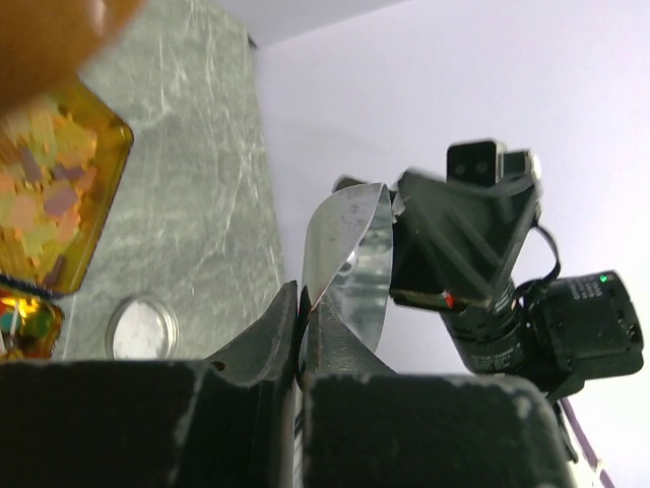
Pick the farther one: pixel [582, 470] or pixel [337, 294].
Pixel [582, 470]

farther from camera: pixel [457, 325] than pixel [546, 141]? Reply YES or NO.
NO

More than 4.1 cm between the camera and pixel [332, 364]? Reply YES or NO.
YES

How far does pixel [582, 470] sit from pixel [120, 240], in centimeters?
46.1 cm

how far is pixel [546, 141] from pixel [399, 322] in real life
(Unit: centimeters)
38.4 cm

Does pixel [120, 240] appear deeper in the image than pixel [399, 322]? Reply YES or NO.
NO

